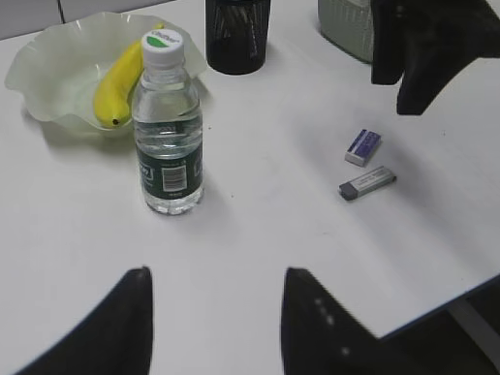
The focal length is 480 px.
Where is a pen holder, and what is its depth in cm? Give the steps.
Position in the image: (236, 19)
Edges: (205, 17), (268, 17)
Apparent span = 268 - 205 = 63 px
Physical span ≈ 7.5 cm
Distance = focal length × physical span / apparent span = 480 × 7.5 / 63 = 57.1 cm
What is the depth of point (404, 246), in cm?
41.9
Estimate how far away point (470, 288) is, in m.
0.391
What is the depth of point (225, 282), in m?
0.396
